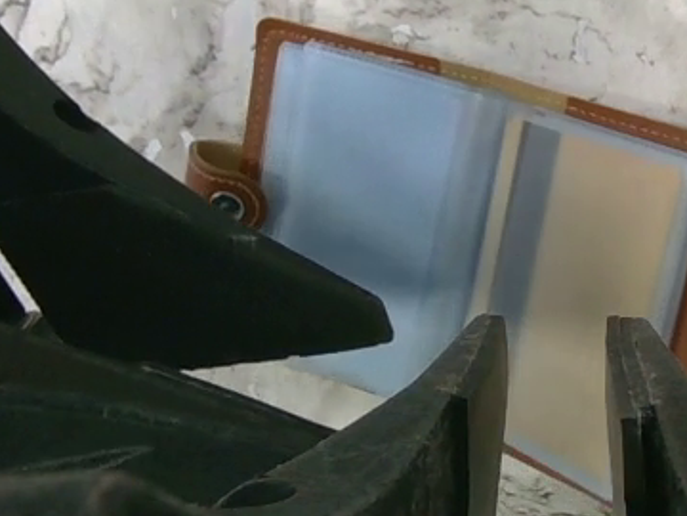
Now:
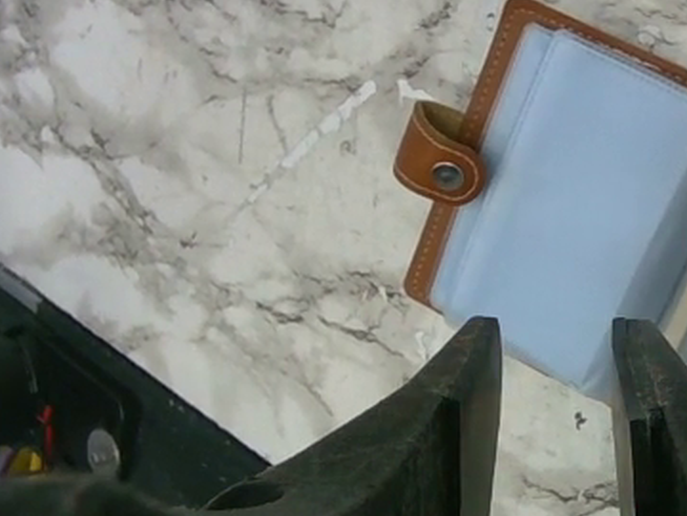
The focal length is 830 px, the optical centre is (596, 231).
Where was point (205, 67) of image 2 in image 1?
out of view
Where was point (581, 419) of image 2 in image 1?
hidden
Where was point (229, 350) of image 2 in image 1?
hidden
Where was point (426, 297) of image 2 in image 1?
hidden
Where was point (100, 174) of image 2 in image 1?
out of view
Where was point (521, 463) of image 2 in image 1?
hidden
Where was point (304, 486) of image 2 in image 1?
on the gripper
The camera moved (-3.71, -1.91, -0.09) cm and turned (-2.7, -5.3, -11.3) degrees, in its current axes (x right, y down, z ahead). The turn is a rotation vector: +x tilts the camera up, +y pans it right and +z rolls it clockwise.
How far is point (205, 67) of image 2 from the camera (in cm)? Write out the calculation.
Same point in image 1: out of view, so can't triangulate
Depth by eye ≈ 36.4 cm
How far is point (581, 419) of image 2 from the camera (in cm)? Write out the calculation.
Same point in image 1: hidden, so can't triangulate
Depth by eye ≈ 27.1 cm
